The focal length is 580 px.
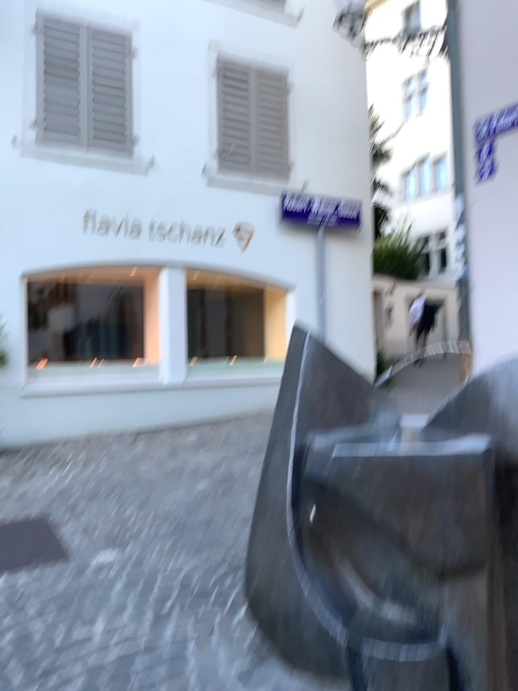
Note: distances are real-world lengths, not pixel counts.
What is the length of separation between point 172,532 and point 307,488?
167 centimetres

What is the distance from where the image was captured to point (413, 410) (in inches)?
83.6

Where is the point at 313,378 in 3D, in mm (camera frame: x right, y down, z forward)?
(202, 147, 2119)

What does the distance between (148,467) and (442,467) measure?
3.10 metres

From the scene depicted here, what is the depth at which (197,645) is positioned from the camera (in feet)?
7.29

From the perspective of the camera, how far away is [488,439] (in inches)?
67.4

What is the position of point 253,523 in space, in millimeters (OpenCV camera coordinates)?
(-15, 652, 2029)

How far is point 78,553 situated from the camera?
10.4 ft

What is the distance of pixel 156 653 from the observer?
2207 mm

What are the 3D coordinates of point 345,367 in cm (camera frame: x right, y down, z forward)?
(34, 11, 222)

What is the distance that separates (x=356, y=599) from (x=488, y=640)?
388mm

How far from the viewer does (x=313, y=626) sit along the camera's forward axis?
1902mm

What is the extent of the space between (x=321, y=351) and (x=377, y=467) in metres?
0.53

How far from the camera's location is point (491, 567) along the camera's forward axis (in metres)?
1.68

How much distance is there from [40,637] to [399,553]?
1596 mm

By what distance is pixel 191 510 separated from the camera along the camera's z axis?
3.63 metres

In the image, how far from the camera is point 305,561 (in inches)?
73.7

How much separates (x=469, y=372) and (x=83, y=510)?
9.16ft
